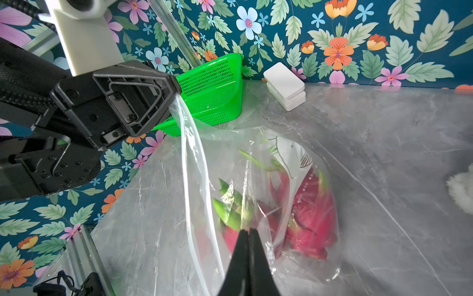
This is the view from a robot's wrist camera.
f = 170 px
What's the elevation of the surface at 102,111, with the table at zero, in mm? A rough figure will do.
320 millimeters
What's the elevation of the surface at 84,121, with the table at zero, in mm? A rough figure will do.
325 millimeters
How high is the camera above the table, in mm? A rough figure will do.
369 millimeters
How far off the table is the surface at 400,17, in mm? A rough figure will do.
141 millimeters
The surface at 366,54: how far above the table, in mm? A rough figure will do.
71 millimeters
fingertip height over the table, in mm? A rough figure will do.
270 millimeters
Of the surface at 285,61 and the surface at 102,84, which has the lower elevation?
the surface at 285,61
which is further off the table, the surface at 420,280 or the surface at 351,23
the surface at 351,23
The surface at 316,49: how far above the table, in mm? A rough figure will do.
90 millimeters
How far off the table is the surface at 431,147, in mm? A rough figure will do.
0 millimeters
